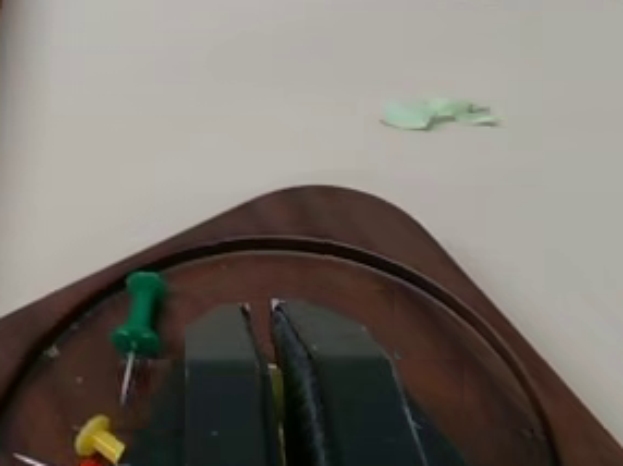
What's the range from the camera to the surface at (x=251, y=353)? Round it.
0.08 meters
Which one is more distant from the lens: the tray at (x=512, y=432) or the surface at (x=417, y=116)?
The surface at (x=417, y=116)
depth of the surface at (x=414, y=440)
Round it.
0.07 meters
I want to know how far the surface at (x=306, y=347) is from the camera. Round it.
0.08 meters
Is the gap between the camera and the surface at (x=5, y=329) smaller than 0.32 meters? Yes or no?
Yes
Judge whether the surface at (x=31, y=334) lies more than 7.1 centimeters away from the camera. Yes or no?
Yes
